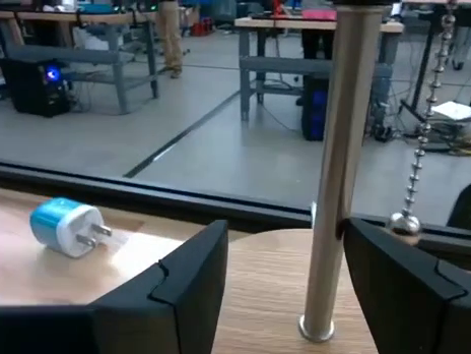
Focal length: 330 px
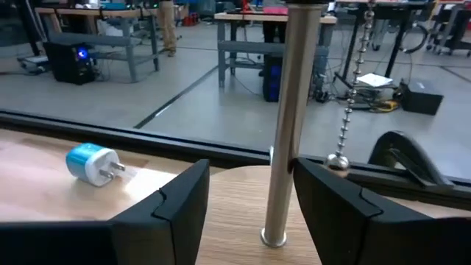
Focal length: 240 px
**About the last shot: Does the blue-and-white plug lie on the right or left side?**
left

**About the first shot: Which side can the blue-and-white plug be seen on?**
left

